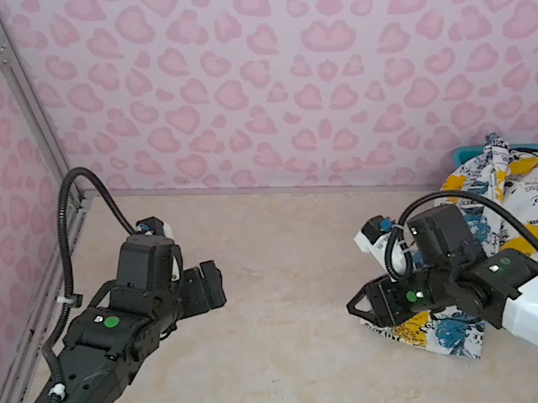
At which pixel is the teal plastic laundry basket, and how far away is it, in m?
(461, 156), 1.156 m
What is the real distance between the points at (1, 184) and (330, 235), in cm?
65.9
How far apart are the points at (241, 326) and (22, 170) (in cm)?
54.4
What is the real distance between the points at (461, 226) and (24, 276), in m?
0.884
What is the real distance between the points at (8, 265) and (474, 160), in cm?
93.8
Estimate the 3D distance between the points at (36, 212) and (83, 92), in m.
0.280
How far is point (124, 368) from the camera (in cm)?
53.0
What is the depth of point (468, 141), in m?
1.164
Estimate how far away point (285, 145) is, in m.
1.174
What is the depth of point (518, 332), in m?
0.547
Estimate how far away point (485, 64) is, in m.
1.025
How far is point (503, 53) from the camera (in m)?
1.013
